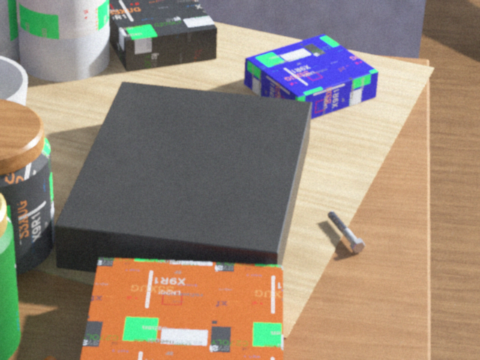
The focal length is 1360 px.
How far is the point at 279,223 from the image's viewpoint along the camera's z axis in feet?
2.994

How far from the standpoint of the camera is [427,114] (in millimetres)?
1111

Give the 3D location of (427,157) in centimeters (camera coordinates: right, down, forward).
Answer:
(14.6, -1.8, 105.7)

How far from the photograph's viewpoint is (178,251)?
0.898 m

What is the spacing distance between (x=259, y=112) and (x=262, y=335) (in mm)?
250

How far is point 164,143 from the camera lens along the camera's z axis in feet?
3.250

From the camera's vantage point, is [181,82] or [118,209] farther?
[181,82]

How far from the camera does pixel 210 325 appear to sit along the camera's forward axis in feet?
2.739

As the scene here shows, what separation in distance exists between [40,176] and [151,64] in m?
0.291

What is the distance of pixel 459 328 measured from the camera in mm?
2301

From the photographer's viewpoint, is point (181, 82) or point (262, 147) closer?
point (262, 147)

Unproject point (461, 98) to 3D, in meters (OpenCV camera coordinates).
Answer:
(0.480, -0.176, 2.940)

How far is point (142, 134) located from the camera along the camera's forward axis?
39.36 inches

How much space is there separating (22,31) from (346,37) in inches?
21.81

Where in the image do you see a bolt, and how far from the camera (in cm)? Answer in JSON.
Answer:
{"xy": [354, 241], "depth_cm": 94.5}

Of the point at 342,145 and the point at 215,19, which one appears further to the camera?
the point at 215,19

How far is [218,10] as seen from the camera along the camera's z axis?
5.201 feet

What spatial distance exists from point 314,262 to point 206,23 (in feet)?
0.992
